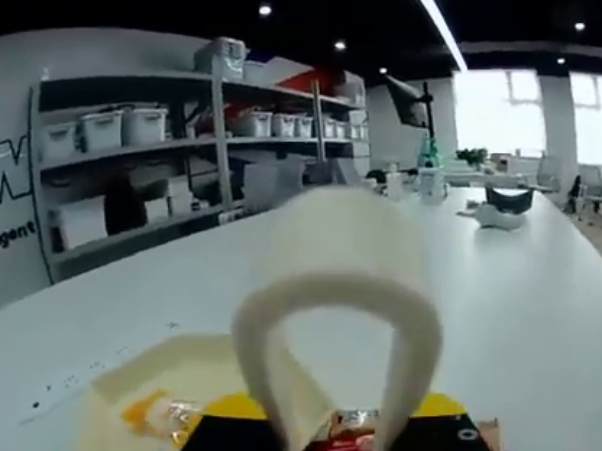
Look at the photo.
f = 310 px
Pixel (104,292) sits 0.540 metres from the camera.
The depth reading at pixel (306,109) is 3.885 metres.
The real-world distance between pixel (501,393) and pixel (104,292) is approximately 0.683 metres.
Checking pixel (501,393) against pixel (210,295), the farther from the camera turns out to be pixel (210,295).
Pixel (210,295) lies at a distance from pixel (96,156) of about 1.623 metres.
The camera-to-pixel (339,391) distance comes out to 0.225 metres.
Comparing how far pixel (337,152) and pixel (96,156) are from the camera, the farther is pixel (337,152).
